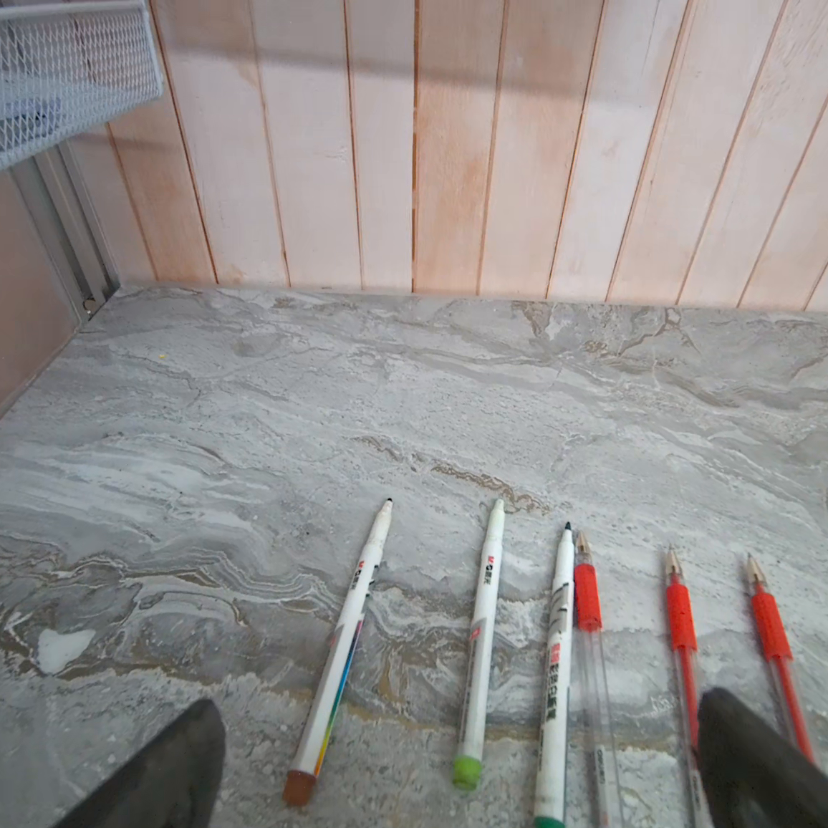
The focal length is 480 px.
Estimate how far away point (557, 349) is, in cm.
38.5
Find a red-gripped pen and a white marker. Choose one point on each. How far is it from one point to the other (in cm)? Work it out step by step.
Red-gripped pen: pixel (776, 649), depth ≈ 21.3 cm
White marker: pixel (490, 565), depth ≈ 23.2 cm
Gap in the image plane ≈ 13.0 cm
Depth gap = 23.2 - 21.3 = 1.9 cm
Straight-line distance = √(gap in the image plane² + depth gap²) = √(13.0² + 1.9²) = 13.1 cm
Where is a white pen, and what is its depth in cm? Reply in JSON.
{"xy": [304, 771], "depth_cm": 16.7}
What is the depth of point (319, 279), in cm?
46.3
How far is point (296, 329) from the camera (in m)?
0.377
